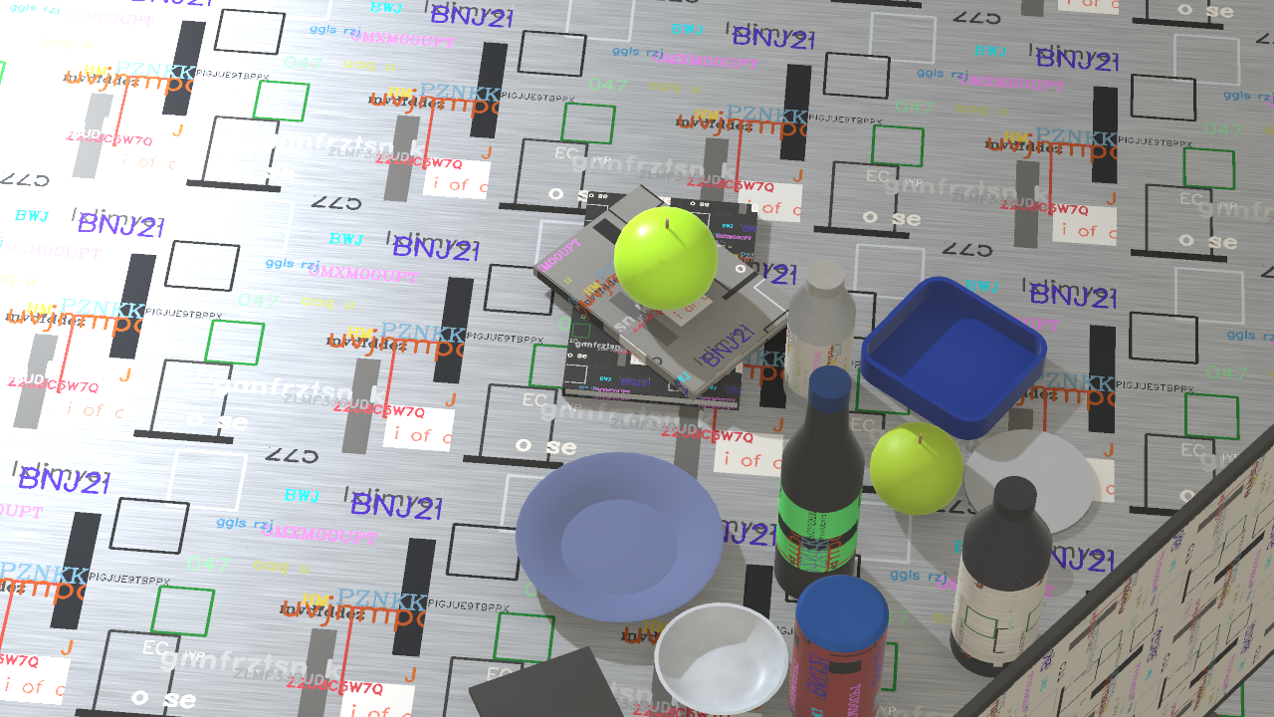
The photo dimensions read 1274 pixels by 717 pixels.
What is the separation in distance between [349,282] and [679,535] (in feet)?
1.18

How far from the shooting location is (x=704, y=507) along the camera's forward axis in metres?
2.84

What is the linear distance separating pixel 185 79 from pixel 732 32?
458 millimetres

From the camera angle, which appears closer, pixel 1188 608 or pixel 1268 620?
pixel 1188 608

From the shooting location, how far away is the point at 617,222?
3004mm

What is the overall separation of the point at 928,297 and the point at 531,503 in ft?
1.24

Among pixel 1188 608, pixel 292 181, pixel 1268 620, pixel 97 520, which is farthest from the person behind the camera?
pixel 292 181

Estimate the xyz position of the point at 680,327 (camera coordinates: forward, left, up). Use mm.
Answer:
(2940, -34, 25)

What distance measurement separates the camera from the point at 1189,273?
300.8 centimetres

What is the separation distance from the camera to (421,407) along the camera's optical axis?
2.92 meters

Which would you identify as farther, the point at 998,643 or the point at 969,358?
the point at 969,358

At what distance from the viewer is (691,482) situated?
2.85 m

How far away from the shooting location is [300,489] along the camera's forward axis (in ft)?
9.40

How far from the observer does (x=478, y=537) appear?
2.84 meters

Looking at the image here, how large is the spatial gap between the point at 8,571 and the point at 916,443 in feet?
2.25

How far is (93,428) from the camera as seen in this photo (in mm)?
2899

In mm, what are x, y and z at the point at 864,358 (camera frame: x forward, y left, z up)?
(2922, -177, 0)
